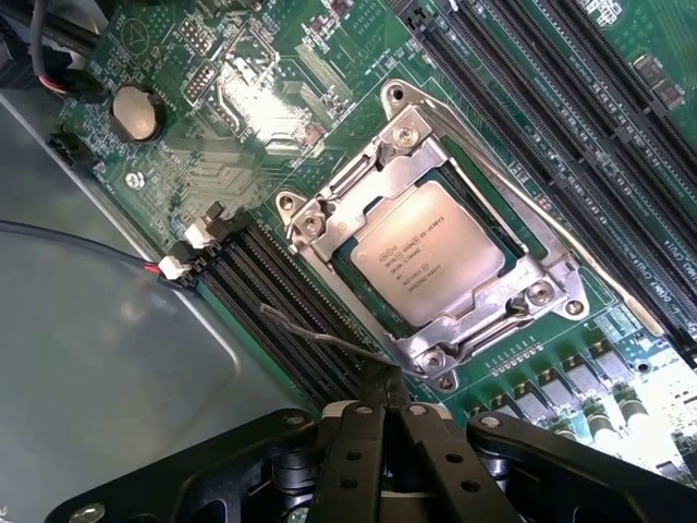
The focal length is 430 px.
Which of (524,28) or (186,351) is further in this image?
(186,351)

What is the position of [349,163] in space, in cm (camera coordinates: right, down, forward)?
(0.0, -3.7, 15.4)

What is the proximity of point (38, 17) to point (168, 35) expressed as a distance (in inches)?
1.57

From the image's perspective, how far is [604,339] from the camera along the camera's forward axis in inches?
5.88

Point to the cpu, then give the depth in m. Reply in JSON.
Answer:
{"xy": [427, 254], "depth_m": 0.150}

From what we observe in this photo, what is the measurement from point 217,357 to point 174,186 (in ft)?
0.24

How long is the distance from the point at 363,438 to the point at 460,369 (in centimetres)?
8.5

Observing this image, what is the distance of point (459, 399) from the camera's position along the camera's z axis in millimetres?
174

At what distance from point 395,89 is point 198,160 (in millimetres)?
83

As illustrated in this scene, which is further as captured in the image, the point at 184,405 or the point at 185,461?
the point at 184,405

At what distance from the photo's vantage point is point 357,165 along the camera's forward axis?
0.15 meters

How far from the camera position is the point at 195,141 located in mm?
170

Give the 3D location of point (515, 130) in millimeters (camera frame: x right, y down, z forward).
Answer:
(52, -42, 131)

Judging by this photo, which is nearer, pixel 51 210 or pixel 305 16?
pixel 305 16

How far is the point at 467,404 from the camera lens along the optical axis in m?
0.17

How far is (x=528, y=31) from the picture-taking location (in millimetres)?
124

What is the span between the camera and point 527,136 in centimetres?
13.4

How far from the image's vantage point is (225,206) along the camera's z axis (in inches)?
6.92
